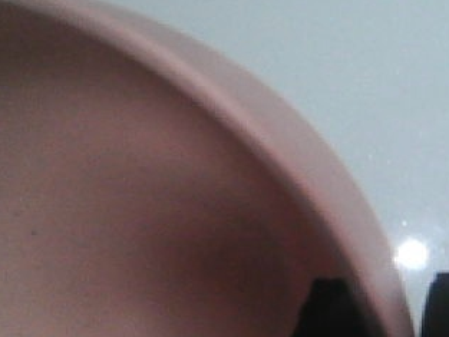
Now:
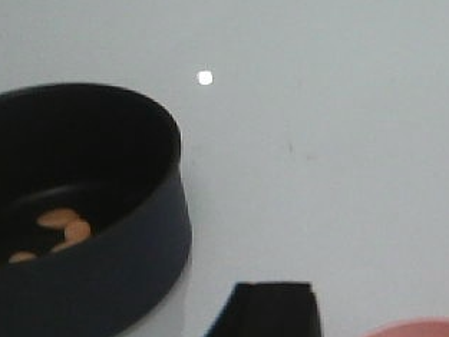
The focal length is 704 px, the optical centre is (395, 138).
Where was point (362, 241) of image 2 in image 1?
out of view
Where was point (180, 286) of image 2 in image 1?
out of view
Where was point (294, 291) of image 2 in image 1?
on the gripper
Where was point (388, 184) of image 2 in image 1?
out of view
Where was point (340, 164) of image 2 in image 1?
out of view
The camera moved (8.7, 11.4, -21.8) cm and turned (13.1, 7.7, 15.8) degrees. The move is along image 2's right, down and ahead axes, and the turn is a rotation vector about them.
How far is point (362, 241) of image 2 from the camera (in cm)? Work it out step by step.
Same point in image 1: out of view, so can't triangulate
Depth by eye: about 49.4 cm
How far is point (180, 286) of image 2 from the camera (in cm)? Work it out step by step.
Same point in image 1: out of view, so can't triangulate
Depth by eye: about 45.9 cm
